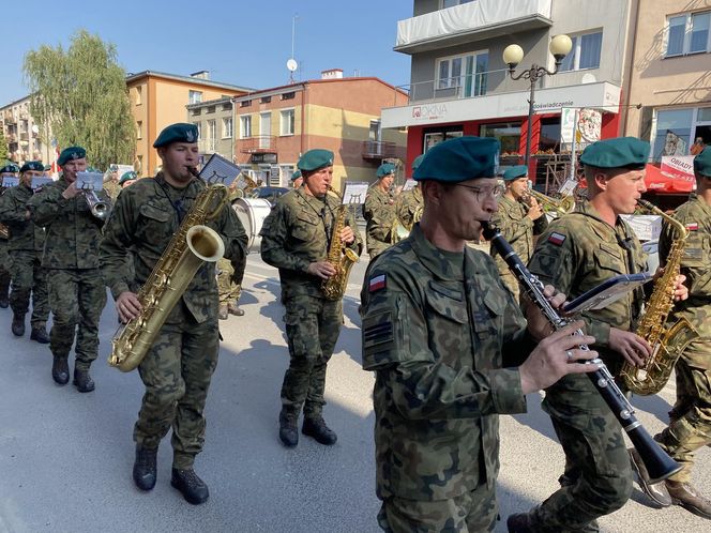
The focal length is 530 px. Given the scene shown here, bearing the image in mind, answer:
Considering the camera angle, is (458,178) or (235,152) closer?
(458,178)

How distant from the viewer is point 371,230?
862 centimetres

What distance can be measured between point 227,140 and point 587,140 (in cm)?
2863

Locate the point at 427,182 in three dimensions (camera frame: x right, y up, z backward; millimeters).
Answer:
(256, 297, -1884)

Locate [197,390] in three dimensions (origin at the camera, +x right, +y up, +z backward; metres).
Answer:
(-0.98, -0.77, -3.31)

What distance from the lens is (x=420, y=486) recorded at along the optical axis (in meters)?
1.79

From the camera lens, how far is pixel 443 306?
5.86 feet

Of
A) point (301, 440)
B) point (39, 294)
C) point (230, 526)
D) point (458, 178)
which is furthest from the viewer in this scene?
point (39, 294)

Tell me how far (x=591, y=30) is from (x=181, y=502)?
19.0m

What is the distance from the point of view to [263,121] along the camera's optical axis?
34656 millimetres

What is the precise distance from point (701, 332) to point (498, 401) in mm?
2550

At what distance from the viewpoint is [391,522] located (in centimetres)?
188

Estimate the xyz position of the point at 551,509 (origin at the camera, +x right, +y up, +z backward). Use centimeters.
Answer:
(96, -119, -260)

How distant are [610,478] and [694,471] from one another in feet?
5.95

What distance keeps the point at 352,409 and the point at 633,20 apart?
16.9 m

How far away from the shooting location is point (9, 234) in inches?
266

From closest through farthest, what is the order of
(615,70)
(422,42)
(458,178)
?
(458,178), (615,70), (422,42)

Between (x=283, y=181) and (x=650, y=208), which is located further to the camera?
(x=283, y=181)

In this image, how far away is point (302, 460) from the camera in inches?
146

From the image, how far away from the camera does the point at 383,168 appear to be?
934 centimetres

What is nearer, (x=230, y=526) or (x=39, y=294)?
(x=230, y=526)

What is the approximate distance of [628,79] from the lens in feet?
54.2

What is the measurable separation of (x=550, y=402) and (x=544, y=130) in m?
17.9
